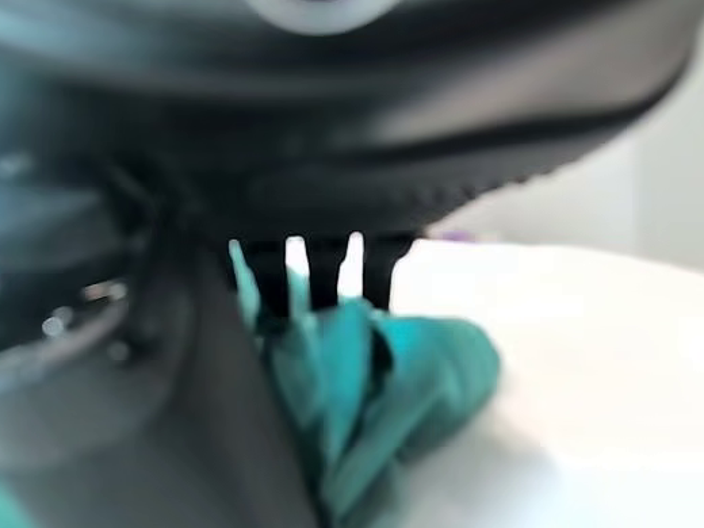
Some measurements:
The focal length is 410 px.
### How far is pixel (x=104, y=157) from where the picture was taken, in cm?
5.3 cm

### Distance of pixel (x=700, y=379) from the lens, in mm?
134 mm

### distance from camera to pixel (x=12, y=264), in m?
0.053 m

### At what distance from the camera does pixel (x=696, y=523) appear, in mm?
94 mm

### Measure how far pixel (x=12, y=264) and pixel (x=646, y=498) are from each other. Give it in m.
0.133 m

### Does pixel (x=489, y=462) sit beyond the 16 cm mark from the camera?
No

